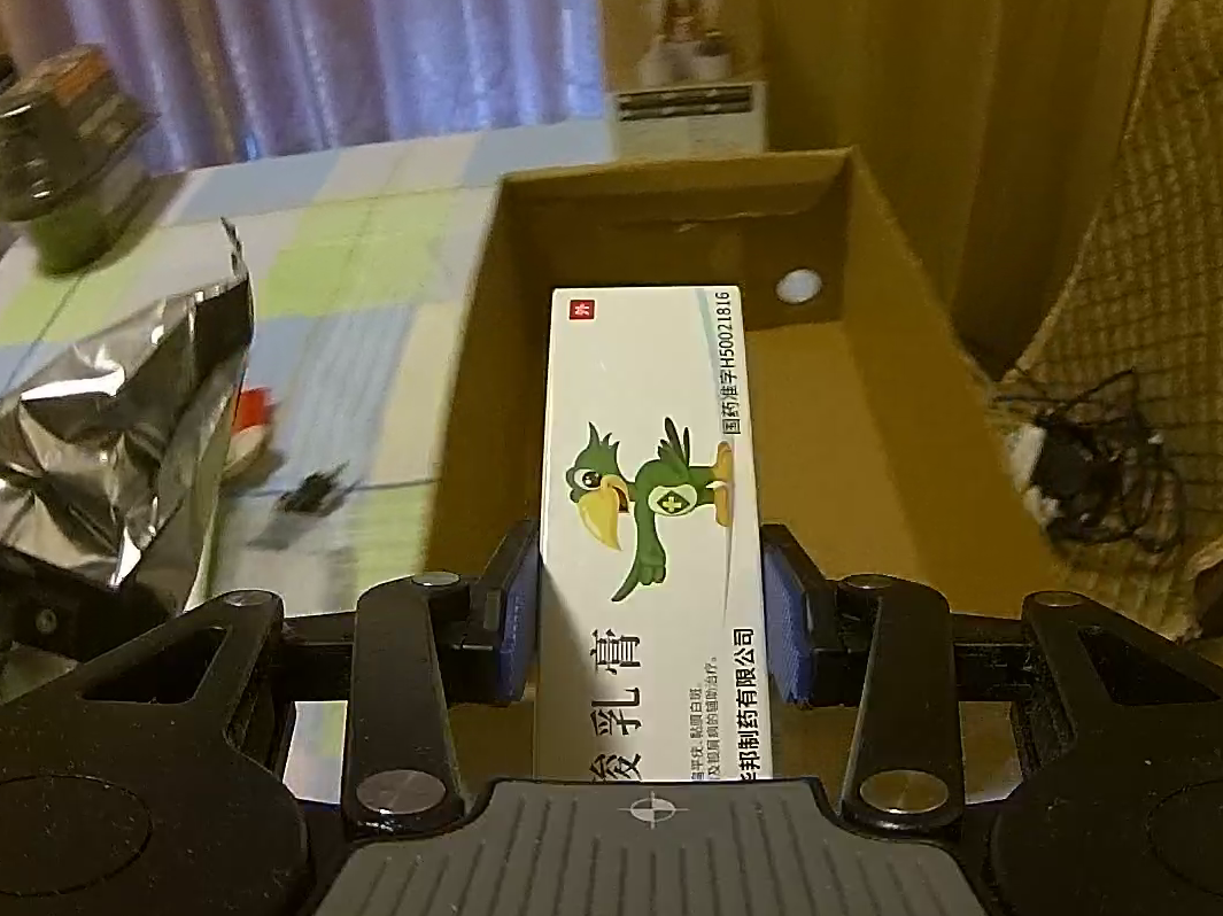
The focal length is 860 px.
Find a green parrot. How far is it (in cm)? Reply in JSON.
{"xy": [668, 484], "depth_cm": 13.7}
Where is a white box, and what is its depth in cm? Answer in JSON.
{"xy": [650, 583], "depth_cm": 12.9}
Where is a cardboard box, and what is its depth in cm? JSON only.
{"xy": [880, 464], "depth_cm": 47.3}
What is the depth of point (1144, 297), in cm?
79.1
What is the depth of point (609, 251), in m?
0.527
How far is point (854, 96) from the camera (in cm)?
85.2
